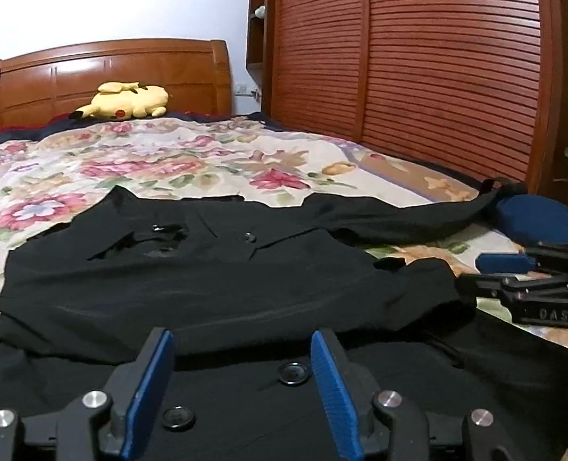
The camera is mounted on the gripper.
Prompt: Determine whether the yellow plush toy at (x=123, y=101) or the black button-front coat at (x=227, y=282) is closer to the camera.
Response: The nearer one is the black button-front coat.

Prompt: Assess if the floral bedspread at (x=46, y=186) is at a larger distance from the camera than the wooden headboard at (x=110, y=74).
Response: no

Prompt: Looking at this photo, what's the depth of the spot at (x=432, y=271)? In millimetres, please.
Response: Estimated at 340 millimetres.

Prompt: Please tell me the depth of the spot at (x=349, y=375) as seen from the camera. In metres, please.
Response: The spot at (x=349, y=375) sits about 0.089 metres away.

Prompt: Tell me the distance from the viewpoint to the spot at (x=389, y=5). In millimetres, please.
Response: Close to 914 millimetres.

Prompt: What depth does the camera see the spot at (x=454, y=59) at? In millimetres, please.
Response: Depth: 788 millimetres.

